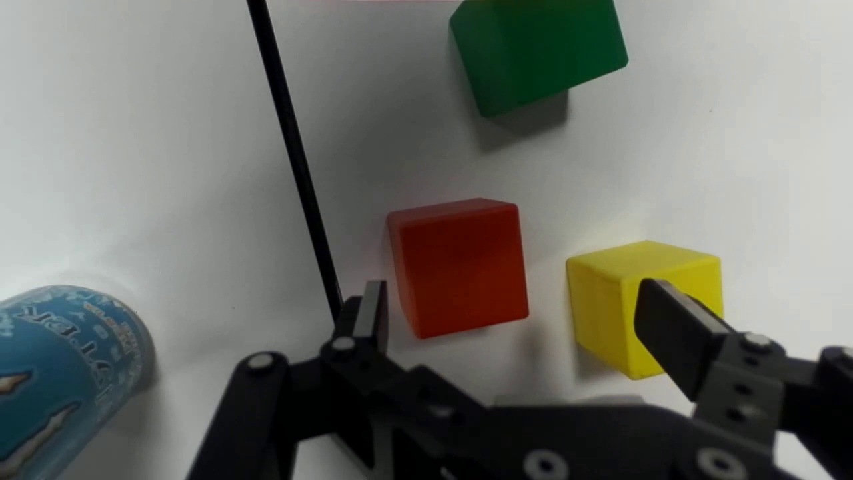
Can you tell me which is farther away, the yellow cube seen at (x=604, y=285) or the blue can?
the yellow cube
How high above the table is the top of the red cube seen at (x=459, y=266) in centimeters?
5.2 cm
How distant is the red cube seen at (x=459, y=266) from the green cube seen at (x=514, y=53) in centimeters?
8.4 cm
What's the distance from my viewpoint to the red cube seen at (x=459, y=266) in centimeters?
18.1 cm
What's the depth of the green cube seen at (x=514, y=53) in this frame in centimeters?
17.3 cm
